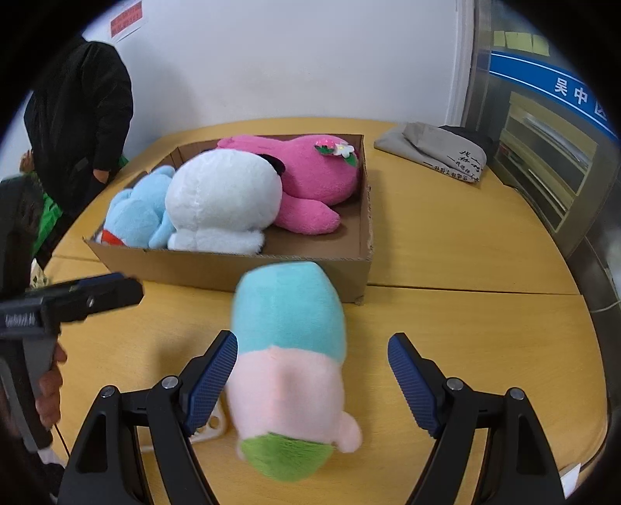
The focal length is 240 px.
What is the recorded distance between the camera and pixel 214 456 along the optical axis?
165mm

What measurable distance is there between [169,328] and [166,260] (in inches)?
3.23

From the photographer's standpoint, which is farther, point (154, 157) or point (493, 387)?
point (154, 157)

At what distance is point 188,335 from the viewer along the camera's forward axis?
24.6cm

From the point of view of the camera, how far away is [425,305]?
10.81 inches

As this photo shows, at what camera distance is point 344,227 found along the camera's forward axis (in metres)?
0.347

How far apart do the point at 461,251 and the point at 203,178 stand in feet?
1.263

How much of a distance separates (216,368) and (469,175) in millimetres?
637

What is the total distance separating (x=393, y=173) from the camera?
0.470 meters

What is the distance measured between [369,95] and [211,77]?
64.5cm

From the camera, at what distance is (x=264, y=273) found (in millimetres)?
199

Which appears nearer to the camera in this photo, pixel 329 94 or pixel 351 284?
pixel 351 284

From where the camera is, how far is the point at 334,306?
0.613 feet

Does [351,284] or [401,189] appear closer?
[351,284]

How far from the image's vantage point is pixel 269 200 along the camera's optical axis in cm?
28.1

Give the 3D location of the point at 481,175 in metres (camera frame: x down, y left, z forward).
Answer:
(-0.268, -0.492, 0.521)

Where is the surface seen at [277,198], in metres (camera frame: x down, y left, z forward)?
(-0.088, 0.042, 0.292)
